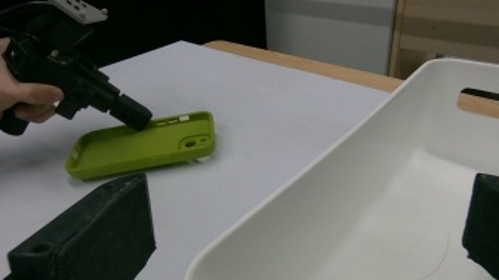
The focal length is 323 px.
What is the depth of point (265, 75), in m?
0.519
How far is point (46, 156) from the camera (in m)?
0.372
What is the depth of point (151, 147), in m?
0.348
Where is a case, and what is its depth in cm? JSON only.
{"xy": [142, 142], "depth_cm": 35.6}
